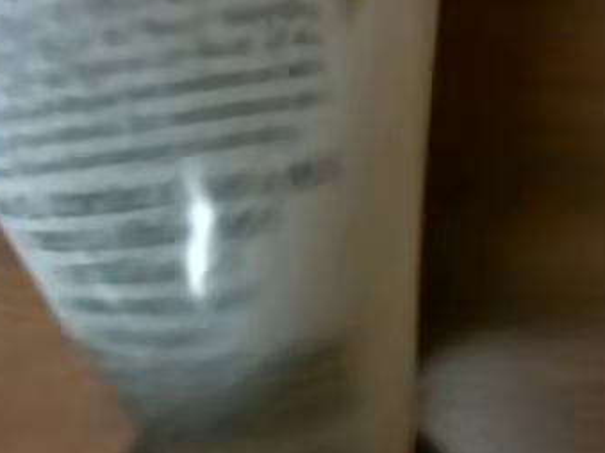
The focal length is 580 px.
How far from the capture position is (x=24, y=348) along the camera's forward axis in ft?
0.423

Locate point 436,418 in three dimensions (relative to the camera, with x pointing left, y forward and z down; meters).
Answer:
(-0.027, 0.115, 0.038)

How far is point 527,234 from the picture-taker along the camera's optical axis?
0.094m

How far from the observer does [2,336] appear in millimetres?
129

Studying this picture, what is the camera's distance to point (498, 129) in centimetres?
8.8

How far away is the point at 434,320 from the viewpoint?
105 mm

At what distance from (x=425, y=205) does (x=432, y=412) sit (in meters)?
0.045

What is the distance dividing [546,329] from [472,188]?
0.098 feet

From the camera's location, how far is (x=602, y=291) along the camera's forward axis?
0.315ft

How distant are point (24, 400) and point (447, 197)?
11.1 cm

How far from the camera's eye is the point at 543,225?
0.093 metres

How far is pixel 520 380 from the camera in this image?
0.351 ft

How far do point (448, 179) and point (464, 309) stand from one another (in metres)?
0.025

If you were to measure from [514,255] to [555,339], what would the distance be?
1.8 cm

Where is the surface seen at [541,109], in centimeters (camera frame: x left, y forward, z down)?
(-3.5, 8.6, -1.7)

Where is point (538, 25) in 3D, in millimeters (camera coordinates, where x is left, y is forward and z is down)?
(-32, 81, -27)

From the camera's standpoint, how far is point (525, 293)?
3.89 inches
